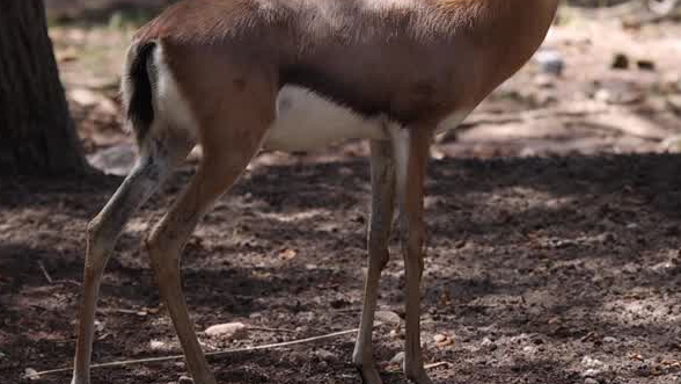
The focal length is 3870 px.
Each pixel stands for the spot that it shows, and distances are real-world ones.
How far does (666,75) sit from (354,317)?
19.2ft

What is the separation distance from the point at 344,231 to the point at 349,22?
9.67 feet

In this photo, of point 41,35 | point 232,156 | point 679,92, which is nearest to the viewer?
point 232,156

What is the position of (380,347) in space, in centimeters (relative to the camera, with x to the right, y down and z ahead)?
(11, 44, 1094)

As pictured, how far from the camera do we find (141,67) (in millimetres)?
9596

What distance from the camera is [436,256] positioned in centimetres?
1221

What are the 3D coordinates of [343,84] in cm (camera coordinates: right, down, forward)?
(1, -27, 968)

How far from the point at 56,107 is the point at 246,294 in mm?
2291

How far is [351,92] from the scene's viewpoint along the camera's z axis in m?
9.69

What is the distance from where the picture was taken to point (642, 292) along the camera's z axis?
11.4m

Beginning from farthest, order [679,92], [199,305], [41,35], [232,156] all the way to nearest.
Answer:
1. [679,92]
2. [41,35]
3. [199,305]
4. [232,156]

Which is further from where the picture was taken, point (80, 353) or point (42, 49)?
point (42, 49)

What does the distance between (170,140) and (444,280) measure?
243 cm

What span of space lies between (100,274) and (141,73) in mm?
508

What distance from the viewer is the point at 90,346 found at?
376 inches

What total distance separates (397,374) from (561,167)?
134 inches

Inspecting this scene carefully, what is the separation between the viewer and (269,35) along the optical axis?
961 cm

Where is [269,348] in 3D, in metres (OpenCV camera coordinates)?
(-0.20, 0.44, 10.85)

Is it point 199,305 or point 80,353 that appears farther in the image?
point 199,305

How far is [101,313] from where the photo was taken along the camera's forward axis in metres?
11.5

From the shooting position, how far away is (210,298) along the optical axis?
38.2 ft

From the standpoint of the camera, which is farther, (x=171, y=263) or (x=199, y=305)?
(x=199, y=305)

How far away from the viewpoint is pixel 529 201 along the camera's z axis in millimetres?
13090
